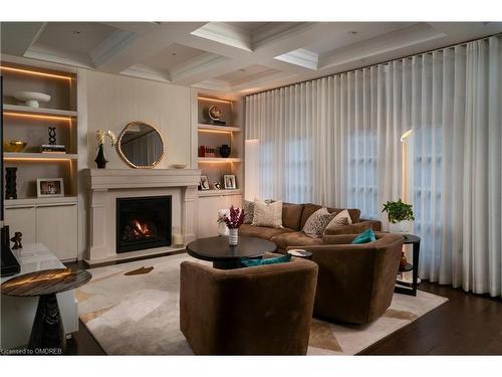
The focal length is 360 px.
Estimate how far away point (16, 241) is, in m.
3.736
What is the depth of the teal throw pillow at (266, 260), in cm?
240.9
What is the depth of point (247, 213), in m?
5.773
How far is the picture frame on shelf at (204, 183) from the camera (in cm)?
661.1
